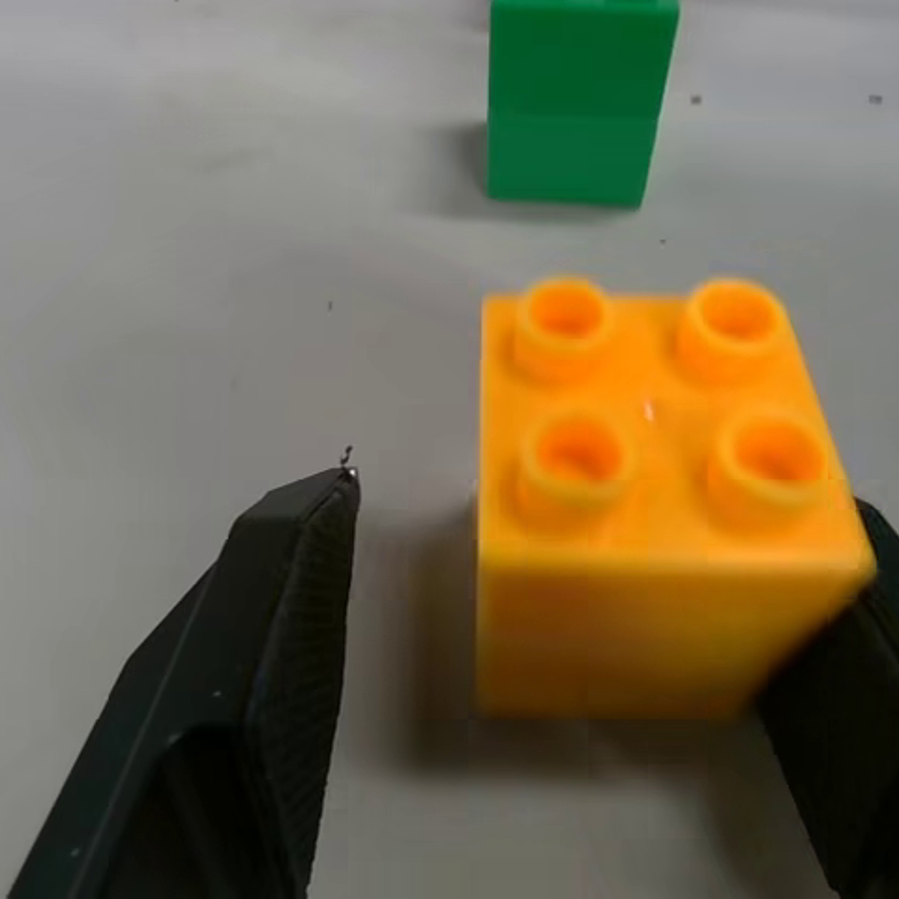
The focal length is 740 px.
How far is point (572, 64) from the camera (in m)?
0.128
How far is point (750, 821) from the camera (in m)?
0.080
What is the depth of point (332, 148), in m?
0.163
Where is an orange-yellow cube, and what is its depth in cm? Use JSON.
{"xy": [669, 532], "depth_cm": 6.3}
